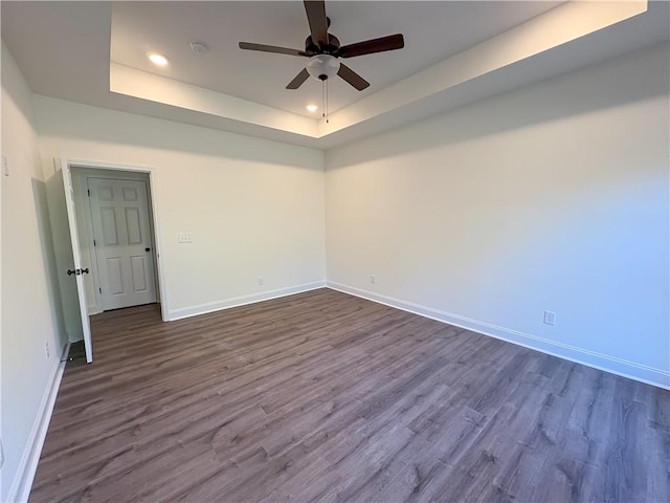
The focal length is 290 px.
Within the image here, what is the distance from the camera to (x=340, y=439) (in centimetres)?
189

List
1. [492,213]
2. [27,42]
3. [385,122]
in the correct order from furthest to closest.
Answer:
[385,122], [492,213], [27,42]

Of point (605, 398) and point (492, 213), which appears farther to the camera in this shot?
point (492, 213)

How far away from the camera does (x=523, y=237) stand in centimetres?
311

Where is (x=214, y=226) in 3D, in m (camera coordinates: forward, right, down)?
(4.34, -1.83, -0.37)

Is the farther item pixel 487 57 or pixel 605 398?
pixel 487 57

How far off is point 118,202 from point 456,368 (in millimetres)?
5210

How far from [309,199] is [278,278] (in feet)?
5.18

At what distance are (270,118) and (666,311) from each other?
471cm

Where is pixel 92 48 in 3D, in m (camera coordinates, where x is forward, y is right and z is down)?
(2.22, -1.87, -1.56)

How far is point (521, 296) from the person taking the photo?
10.4 feet

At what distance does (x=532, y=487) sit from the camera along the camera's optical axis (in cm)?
155

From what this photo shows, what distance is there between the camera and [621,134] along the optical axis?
97.1 inches

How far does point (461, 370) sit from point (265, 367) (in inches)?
73.1

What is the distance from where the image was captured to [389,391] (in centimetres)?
240

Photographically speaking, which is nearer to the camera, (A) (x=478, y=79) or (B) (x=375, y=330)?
(A) (x=478, y=79)

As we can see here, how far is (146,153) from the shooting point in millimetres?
3725

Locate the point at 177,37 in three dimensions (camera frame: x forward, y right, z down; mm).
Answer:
(2539, -1392, -1891)

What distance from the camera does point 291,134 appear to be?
450 centimetres

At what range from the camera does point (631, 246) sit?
248cm

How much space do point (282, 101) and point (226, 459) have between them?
156 inches

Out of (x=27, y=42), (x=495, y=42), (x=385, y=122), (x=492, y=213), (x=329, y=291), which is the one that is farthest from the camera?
(x=329, y=291)

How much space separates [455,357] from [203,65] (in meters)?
4.00
